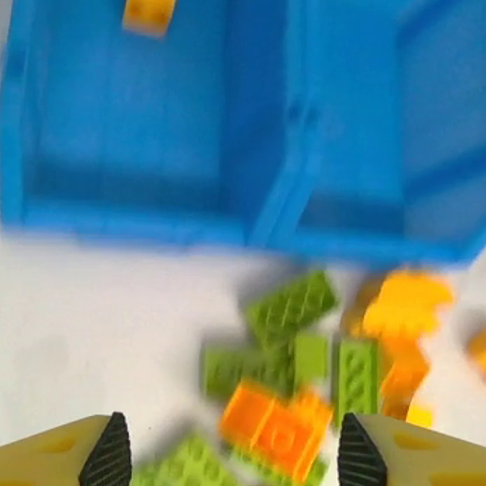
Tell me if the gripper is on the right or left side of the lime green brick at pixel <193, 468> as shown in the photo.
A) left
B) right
B
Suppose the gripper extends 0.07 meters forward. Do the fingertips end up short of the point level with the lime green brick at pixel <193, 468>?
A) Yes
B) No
A
